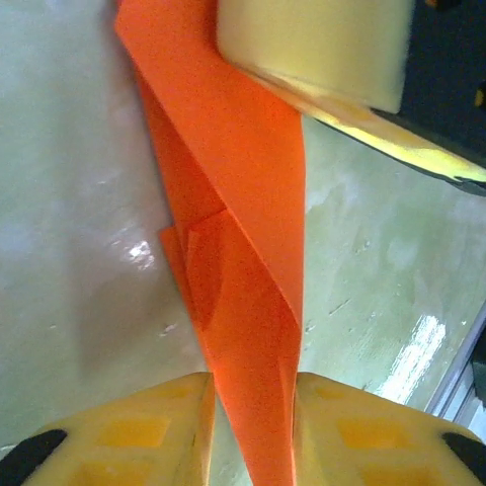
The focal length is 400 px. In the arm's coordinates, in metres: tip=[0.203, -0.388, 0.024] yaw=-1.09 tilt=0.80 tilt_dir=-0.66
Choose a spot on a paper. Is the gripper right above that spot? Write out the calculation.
Paper: at (238, 203)
Going straight down, the gripper lands at: (245, 363)
Gap right in the image ≈ -0.001 m
Gap up in the image ≈ 0.039 m
Image right, in the arm's axes = (cos(yaw), sin(yaw)) = (cos(-1.09), sin(-1.09)) = (0.462, -0.887)
Image up, in the arm's axes = (-sin(yaw), cos(yaw)) = (0.887, 0.462)
Move = gap right * image right + gap up * image up = -0.001 * (0.462, -0.887) + 0.039 * (0.887, 0.462) = (0.034, 0.019) m
Goal = tip + move = (0.203, -0.388) + (0.034, 0.019) = (0.237, -0.369) m
Length of the move = sqrt(0.034^2 + 0.019^2) = 0.039 m
Lined up (within 0.02 m)? 0.039 >= 0.02, so no
